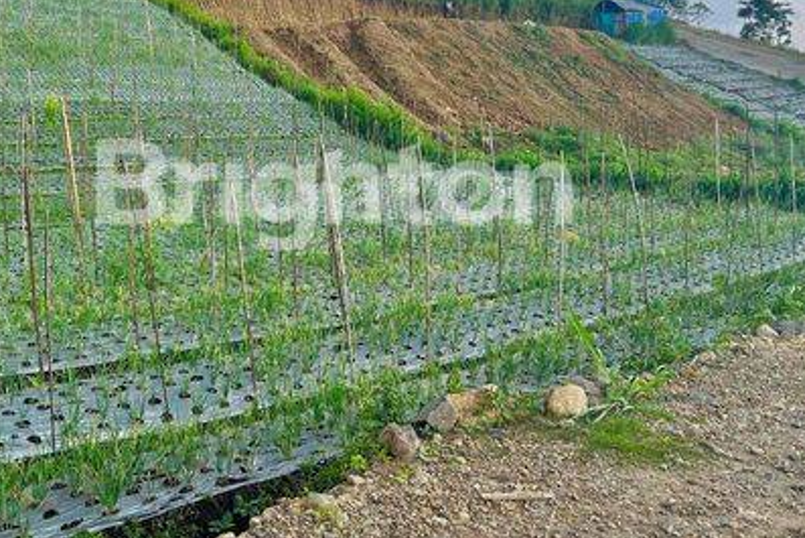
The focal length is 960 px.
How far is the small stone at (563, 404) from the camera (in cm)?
427.3
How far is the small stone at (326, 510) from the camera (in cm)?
325.4
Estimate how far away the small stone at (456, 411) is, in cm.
410.9
